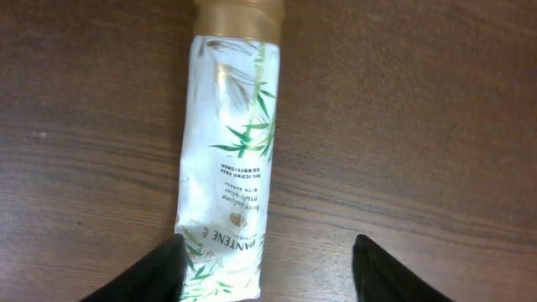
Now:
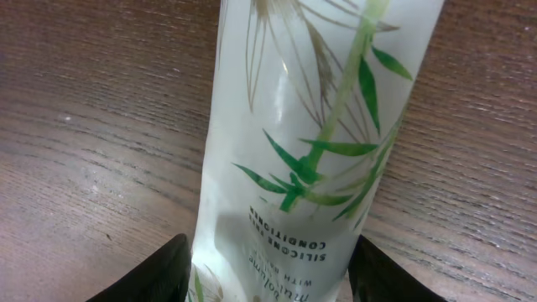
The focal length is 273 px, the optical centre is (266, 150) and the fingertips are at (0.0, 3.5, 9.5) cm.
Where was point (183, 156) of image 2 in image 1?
[147, 152]
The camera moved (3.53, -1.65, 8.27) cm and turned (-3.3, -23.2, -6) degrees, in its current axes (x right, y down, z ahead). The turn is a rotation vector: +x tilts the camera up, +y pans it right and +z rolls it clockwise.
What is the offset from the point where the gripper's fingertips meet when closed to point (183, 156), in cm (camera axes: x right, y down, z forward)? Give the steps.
Same point in image 1: (147, 152)
Lens distortion: small
Corrected for the turn = (147, 152) rotated by (3.3, 23.2, 6) degrees = (265, 131)
Disparity in x = 265 - 183 = 82 px
Pixels from centre = 265 - 266 = -1 px
Depth = (focal length · move right - pixels from centre · move ahead) / disparity = (273 · 3.53 - (-1) · 8.27) / 82 = (963.69 - (-8.27)) / 82 = 971.96 / 82 = 11.9 cm
Right of the camera = (x - centre x) · depth / focal length = (183 - 266) · 11.9 / 273 = -3.6 cm
Down from the camera = (y - centre y) · depth / focal length = (156 - 150) · 11.9 / 273 = 0.3 cm
From the fingertips = (right, down, depth) - fingertips = (-3.6, 0.3, 11.9) - (0.0, 3.5, 9.5) = (-3.6, -3.2, 2.4) cm
Between the fingers? no
